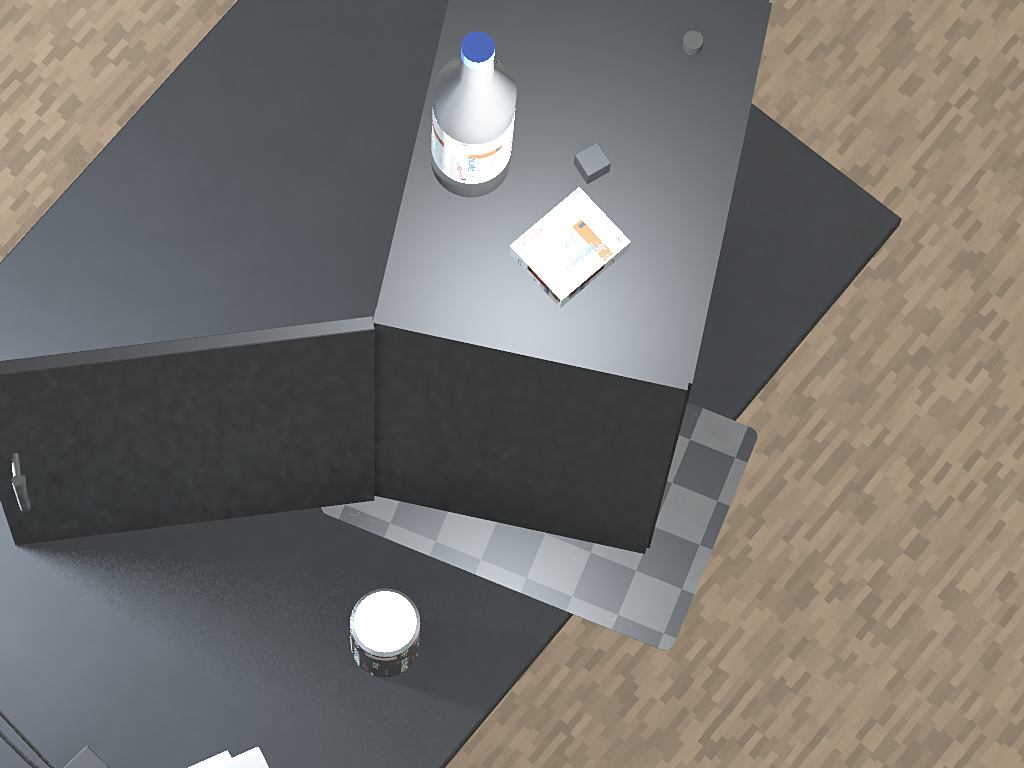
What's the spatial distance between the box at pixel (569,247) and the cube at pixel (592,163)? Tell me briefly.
Estimated: 0.09 m.
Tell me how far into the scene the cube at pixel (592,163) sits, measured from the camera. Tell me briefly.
3.98 m, roughly.
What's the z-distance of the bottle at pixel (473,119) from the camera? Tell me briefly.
Approximately 3.80 m.
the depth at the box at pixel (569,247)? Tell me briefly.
About 3.95 m.
